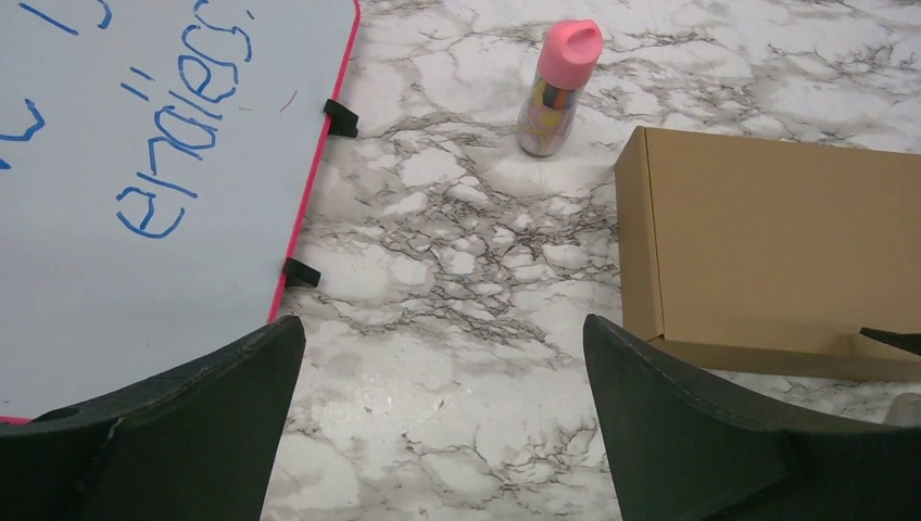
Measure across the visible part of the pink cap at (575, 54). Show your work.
Real size ≈ 3.9 cm
Opposite edges: (544, 44), (596, 61)
Apparent size = √((596 - 544)² + (61 - 44)²) = 55 px
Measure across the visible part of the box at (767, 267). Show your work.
Real size ≈ 19.1 cm
Opposite edges: (760, 372), (777, 142)
Apparent size = √((777 - 760)² + (372 - 142)²) = 231 px
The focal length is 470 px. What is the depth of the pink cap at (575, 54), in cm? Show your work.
Distance = focal length · real size / apparent size = 470 · 3.9 / 55 = 33.3 cm
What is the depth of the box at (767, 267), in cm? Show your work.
Distance = focal length · real size / apparent size = 470 · 19.1 / 231 = 38.9 cm
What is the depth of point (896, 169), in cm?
38.9
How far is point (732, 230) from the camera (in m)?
0.36
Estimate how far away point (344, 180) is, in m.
0.42
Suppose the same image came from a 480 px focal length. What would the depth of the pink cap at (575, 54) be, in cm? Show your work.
Distance = focal length · real size / apparent size = 480 · 3.9 / 55 = 34.0 cm
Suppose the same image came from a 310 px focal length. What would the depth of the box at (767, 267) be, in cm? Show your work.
Distance = focal length · real size / apparent size = 310 · 19.1 / 231 = 25.6 cm
